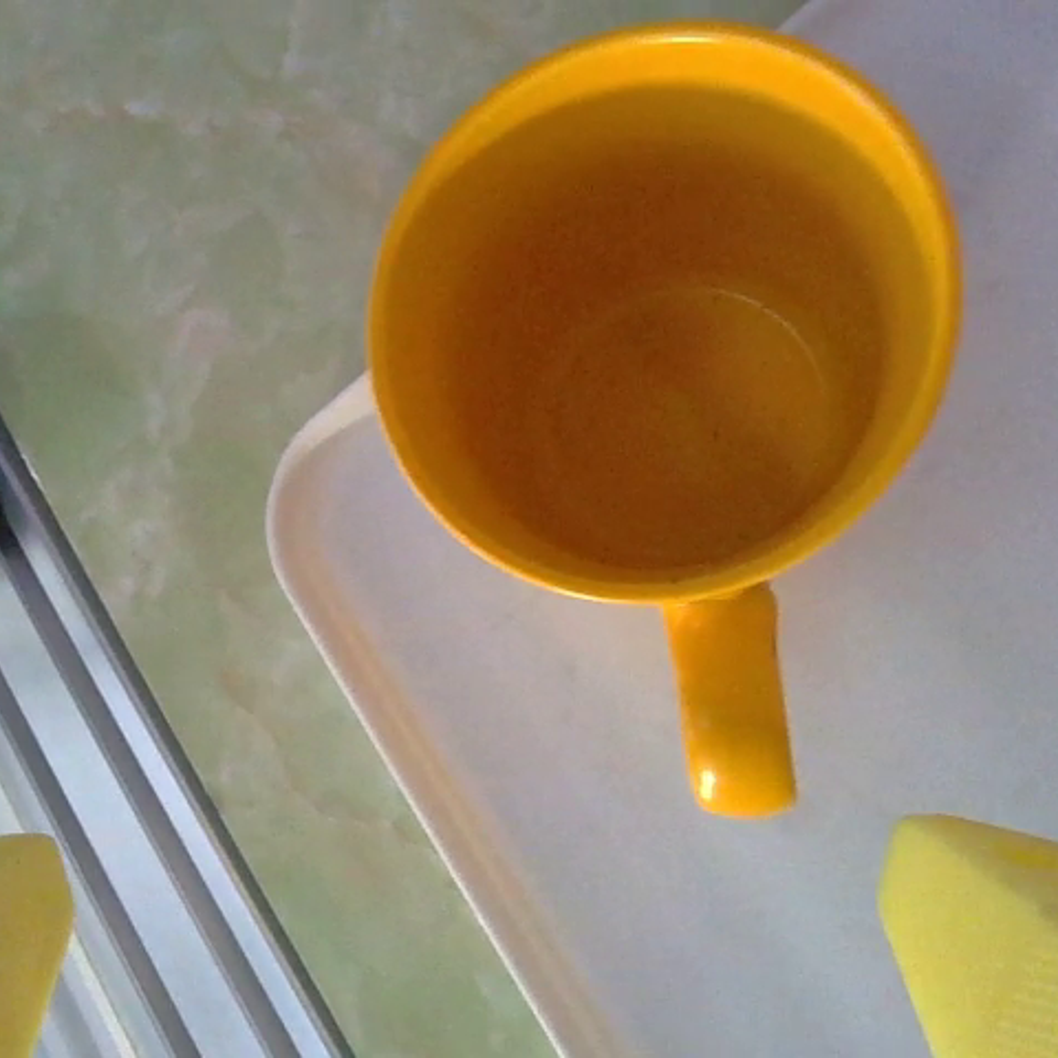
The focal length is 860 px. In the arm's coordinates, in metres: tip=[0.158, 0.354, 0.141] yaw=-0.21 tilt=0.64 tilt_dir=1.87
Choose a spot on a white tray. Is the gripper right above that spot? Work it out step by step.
White tray: pixel (968, 649)
Going straight down, the gripper lands at: (646, 734)
Error right in the picture ≈ 0.071 m
Error up in the picture ≈ 0.019 m
Picture right, in the arm's axes = (cos(yaw), sin(yaw)) = (cos(-0.21), sin(-0.21)) = (0.978, -0.208)
Picture up, in the arm's axes = (-sin(yaw), cos(yaw)) = (0.208, 0.978)
Move = error right × picture right + error up × picture up = 0.071 × (0.978, -0.208) + 0.019 × (0.208, 0.978) = (0.073, 0.004) m
Goal = tip + move = (0.158, 0.354) + (0.073, 0.004) = (0.231, 0.358) m
Length of the move = √(0.073² + 0.004²) = 0.073 m
Lined up (within 0.02 m)? 0.073 ≥ 0.02, so no
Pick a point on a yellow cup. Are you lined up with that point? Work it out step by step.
Yellow cup: pixel (664, 307)
Going straight down, the gripper lands at: (646, 734)
Error right in the picture ≈ 0.010 m
Error up in the picture ≈ 0.100 m
Picture right, in the arm's axes = (cos(yaw), sin(yaw)) = (cos(-0.21), sin(-0.21)) = (0.978, -0.208)
Picture up, in the arm's axes = (-sin(yaw), cos(yaw)) = (0.208, 0.978)
Move = error right × picture right + error up × picture up = 0.010 × (0.978, -0.208) + 0.100 × (0.208, 0.978) = (0.031, 0.096) m
Goal = tip + move = (0.158, 0.354) + (0.031, 0.096) = (0.189, 0.450) m
Length of the move = √(0.031² + 0.096²) = 0.101 m
Lined up (within 0.02 m)? 0.101 ≥ 0.02, so no
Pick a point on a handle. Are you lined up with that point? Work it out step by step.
Handle: pixel (724, 638)
Going straight down, the gripper lands at: (646, 734)
Error right in the picture ≈ 0.024 m
Error up in the picture ≈ 0.023 m
Picture right, in the arm's axes = (cos(yaw), sin(yaw)) = (cos(-0.21), sin(-0.21)) = (0.978, -0.208)
Picture up, in the arm's axes = (-sin(yaw), cos(yaw)) = (0.208, 0.978)
Move = error right × picture right + error up × picture up = 0.024 × (0.978, -0.208) + 0.023 × (0.208, 0.978) = (0.028, 0.018) m
Goal = tip + move = (0.158, 0.354) + (0.028, 0.018) = (0.186, 0.372) m
Length of the move = √(0.028² + 0.018²) = 0.033 m
Lined up (within 0.02 m)? 0.033 ≥ 0.02, so no
